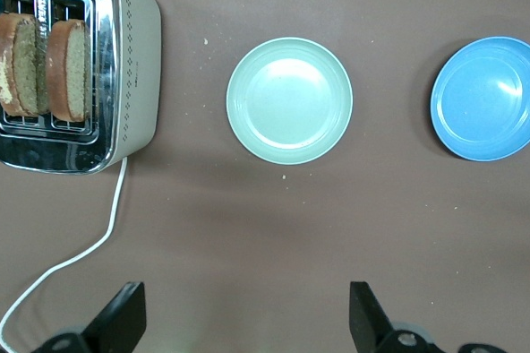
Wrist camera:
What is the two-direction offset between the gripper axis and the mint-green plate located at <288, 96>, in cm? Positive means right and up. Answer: (3.9, 12.6)
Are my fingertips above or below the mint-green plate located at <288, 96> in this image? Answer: below
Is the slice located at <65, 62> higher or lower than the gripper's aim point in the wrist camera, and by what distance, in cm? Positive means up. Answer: 13.9
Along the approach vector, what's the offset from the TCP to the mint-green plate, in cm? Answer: 40.8
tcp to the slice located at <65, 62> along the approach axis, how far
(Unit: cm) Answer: 18.1
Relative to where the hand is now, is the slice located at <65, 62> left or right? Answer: left
